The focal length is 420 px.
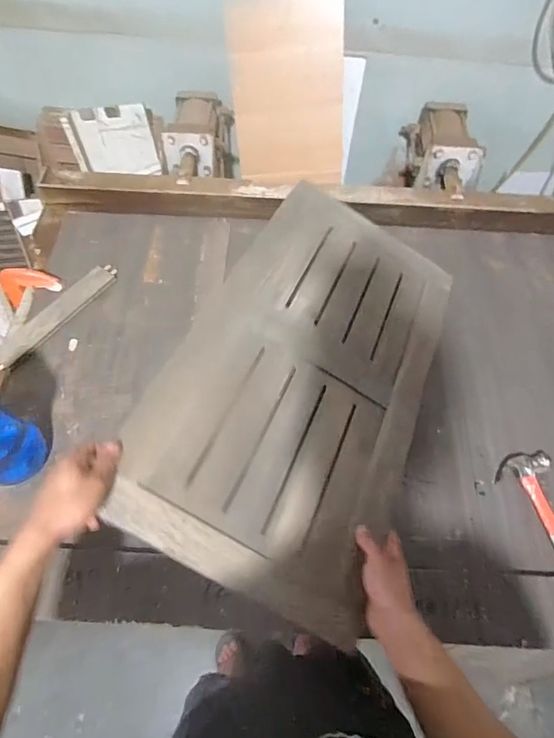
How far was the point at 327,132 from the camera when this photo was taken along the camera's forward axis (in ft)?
4.198

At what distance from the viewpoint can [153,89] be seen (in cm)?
147.7

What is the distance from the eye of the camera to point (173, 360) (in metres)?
0.607

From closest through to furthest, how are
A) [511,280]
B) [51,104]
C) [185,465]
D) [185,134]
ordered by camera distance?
[185,465] < [511,280] < [185,134] < [51,104]

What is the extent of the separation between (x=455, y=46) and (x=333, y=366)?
3.577ft

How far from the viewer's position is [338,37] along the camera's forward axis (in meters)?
1.117

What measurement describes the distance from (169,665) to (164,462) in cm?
100.7

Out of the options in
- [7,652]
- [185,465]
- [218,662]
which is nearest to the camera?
[7,652]

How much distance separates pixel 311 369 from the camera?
0.713m

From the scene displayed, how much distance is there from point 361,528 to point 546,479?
0.375 m

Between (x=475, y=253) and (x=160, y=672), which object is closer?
(x=475, y=253)

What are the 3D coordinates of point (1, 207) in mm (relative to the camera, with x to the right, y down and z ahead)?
(-905, -526, 1356)

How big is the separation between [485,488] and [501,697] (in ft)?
2.874

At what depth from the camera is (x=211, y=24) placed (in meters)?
1.379

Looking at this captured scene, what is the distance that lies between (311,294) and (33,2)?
1351mm

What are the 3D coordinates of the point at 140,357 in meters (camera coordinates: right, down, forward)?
(-0.279, -0.023, 0.840)

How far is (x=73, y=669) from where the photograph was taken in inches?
45.06

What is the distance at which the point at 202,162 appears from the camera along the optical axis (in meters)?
1.128

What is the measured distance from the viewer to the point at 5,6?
1259 millimetres

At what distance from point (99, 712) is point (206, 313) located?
118.2 cm

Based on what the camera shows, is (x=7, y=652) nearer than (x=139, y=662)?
Yes

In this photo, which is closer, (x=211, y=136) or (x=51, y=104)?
(x=211, y=136)

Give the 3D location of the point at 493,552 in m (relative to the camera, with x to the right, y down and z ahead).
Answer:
(0.335, 0.288, 0.673)
